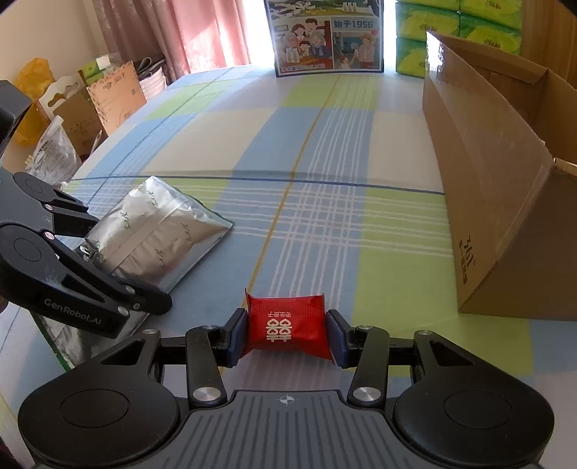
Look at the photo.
The range from the camera to the surface at x=353, y=53 is 17.6 in.
In this photo, of the surface at x=339, y=118 and the surface at x=154, y=41, the more distant one is the surface at x=154, y=41.
The estimated distance from the surface at x=320, y=95 to the surface at x=441, y=173 is 9.9 in.
The depth of the surface at x=506, y=223 is 4.2 in.
